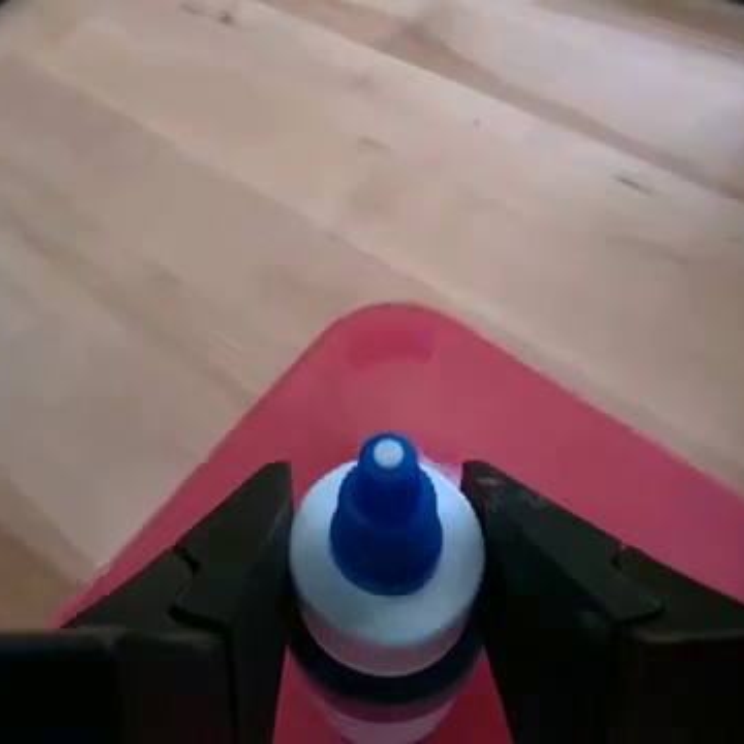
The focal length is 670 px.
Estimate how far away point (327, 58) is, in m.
0.29
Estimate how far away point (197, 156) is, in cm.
26.9
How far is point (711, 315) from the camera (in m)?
0.21
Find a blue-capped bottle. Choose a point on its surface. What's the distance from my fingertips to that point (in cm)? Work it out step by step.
Where the fingertips would meet: at (385, 489), depth ≈ 10.9 cm
Blue-capped bottle: at (385, 542), depth ≈ 7.9 cm
Forward = object depth - fingertip depth = 7.9 - 10.9 = -3.0 cm
Right of the fingertips ≈ -0.3 cm
Down from the fingertips ≈ 0.1 cm
Distance = √(forward² + right² + down²) = √((-3.0)² + (-0.3)² + 0.1²) = 3.0 cm
